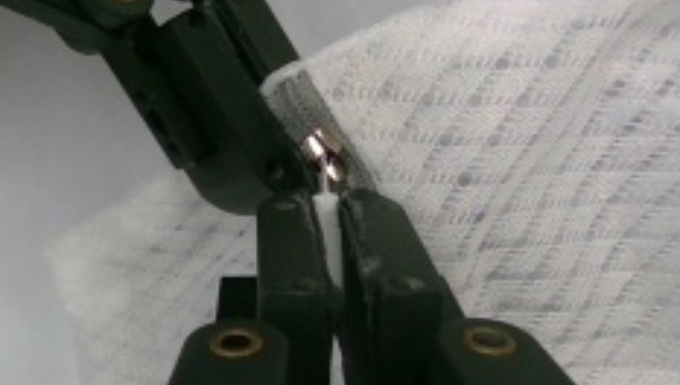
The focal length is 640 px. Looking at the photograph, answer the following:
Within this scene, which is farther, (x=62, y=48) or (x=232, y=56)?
(x=62, y=48)

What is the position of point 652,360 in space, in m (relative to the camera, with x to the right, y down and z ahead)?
(0.058, 0.031, 0.121)

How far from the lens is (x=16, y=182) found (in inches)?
7.17

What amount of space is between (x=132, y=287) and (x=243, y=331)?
3.77 inches

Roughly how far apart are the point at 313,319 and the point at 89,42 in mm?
64

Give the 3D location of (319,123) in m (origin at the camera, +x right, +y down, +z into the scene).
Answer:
(-0.003, -0.011, 0.099)

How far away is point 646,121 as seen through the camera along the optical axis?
133 millimetres

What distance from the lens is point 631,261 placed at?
127 millimetres

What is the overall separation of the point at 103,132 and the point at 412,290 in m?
0.136

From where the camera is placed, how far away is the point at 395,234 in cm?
8.5

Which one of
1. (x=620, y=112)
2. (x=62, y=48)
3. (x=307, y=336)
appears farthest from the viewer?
(x=62, y=48)

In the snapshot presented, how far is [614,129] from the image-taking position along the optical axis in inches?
5.21

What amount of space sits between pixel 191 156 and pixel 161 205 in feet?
0.171

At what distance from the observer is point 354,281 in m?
0.081

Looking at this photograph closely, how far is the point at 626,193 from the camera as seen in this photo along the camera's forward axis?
13.0 centimetres

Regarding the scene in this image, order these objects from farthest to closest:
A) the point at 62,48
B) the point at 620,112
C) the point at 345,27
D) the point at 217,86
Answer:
the point at 62,48, the point at 345,27, the point at 620,112, the point at 217,86

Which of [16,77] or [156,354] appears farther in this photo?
[16,77]

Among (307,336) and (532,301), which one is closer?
(307,336)

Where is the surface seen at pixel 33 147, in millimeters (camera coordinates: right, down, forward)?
(-93, -14, 186)

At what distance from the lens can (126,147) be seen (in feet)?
0.577

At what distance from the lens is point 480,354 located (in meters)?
0.068

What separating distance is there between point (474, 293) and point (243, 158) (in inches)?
1.88

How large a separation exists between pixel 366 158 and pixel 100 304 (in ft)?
0.300
